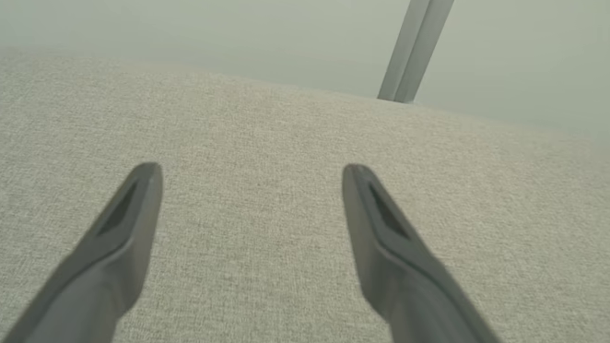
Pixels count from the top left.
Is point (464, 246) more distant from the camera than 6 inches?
Yes
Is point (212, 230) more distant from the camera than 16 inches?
No
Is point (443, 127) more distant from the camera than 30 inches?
No
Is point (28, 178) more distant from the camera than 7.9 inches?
Yes
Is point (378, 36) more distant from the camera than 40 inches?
No
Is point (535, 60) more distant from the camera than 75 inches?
No
